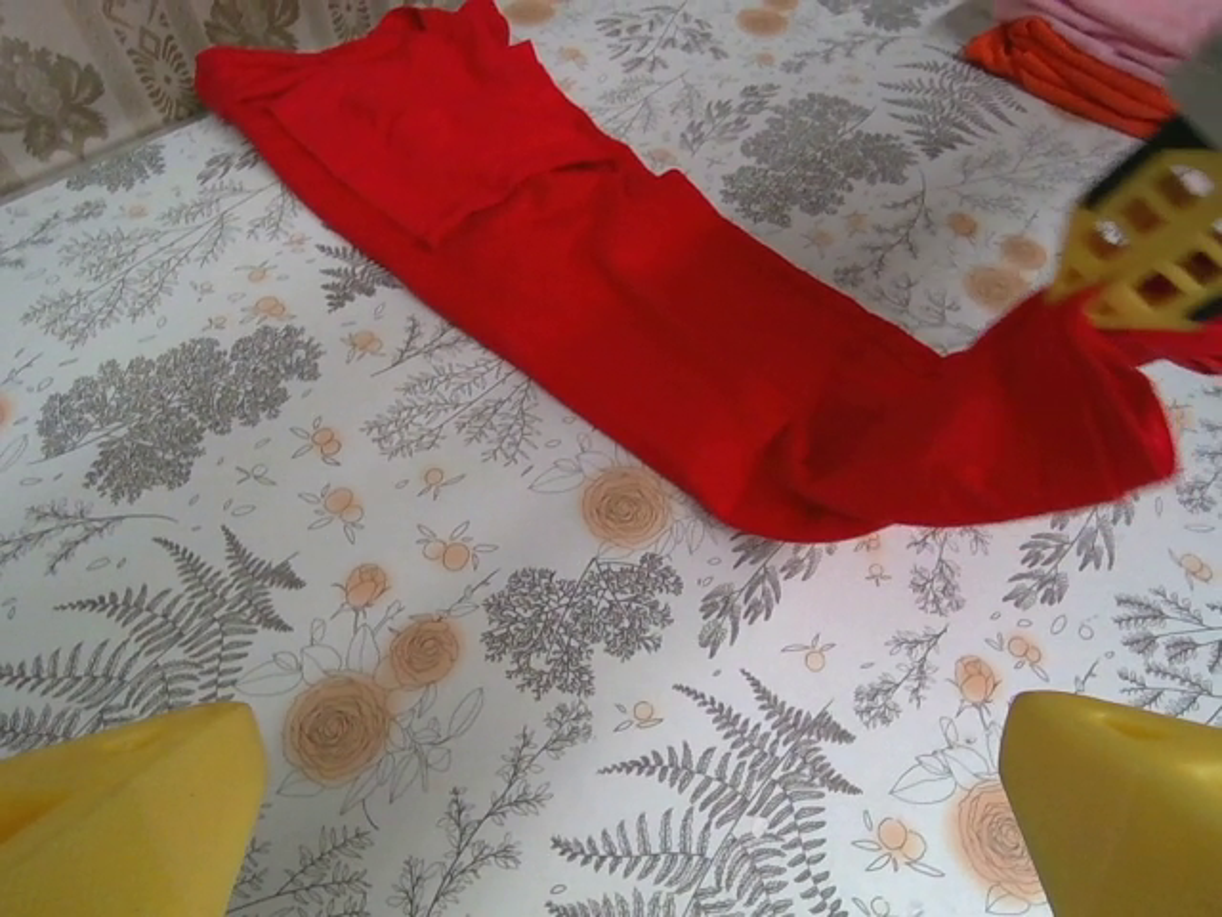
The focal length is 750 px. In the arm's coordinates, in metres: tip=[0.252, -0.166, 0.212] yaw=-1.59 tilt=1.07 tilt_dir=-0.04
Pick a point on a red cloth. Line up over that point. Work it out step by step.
Red cloth: pixel (791, 409)
Where the gripper would land: (610, 888)
Gap right in the image ≈ 0.086 m
Gap up in the image ≈ 0.202 m
Image right, in the arm's axes = (cos(yaw), sin(yaw)) = (cos(-1.59), sin(-1.59)) = (-0.019, -1.000)
Image up, in the arm's axes = (-sin(yaw), cos(yaw)) = (1.000, -0.019)
Move = gap right × image right + gap up × image up = 0.086 × (-0.019, -1.000) + 0.202 × (1.000, -0.019) = (0.200, -0.090) m
New position = tip + move = (0.252, -0.166) + (0.200, -0.090) = (0.452, -0.256) m
Length of the move = √(0.200² + (-0.090)²) = 0.219 m
Already lined up (within 0.02 m)? 0.219 ≥ 0.02, so no
